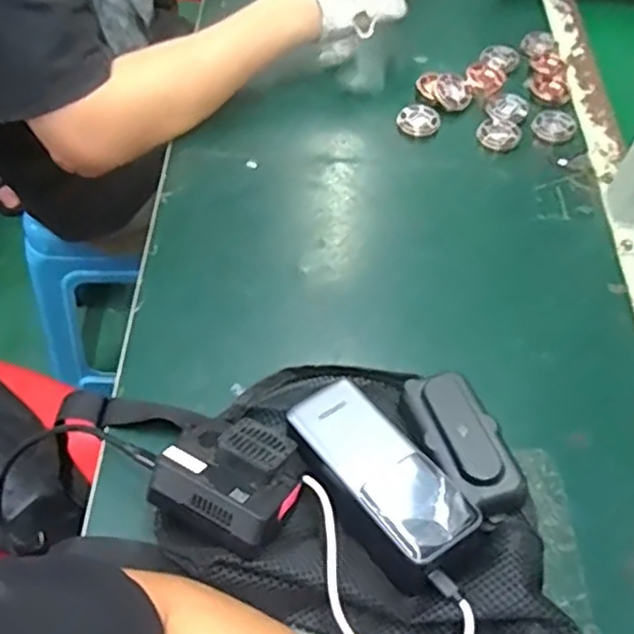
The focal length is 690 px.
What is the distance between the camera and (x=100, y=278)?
100.7cm

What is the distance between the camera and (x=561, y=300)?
0.567 m

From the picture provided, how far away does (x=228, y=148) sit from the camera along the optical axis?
66.3 cm

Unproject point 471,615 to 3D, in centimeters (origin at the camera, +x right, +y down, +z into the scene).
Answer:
(8.6, 16.7, 38.1)

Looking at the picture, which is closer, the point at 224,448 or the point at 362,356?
the point at 224,448

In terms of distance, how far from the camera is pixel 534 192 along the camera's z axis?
2.144 ft

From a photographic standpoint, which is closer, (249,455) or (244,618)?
(244,618)

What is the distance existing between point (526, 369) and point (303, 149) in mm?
293

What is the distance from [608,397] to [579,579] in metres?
0.141

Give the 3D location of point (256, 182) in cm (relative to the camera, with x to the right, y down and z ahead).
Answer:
(-5.6, -12.2, 64.1)

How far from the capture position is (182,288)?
56.6 cm

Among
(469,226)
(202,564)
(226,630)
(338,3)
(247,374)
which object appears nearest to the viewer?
(226,630)

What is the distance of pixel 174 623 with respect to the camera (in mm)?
306

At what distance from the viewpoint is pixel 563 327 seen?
21.71 inches

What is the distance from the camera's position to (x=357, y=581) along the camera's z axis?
40.3 cm

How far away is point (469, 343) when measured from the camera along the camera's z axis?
543 mm

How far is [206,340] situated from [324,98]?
1.013ft

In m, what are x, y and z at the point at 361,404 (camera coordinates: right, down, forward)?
(0.029, 0.057, 0.446)

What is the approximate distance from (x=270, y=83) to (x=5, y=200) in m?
0.991

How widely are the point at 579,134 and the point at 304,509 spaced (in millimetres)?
458

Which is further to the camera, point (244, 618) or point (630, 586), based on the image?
point (630, 586)

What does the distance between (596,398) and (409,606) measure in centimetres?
21.9

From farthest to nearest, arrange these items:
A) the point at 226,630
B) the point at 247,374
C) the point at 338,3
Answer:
the point at 338,3 → the point at 247,374 → the point at 226,630
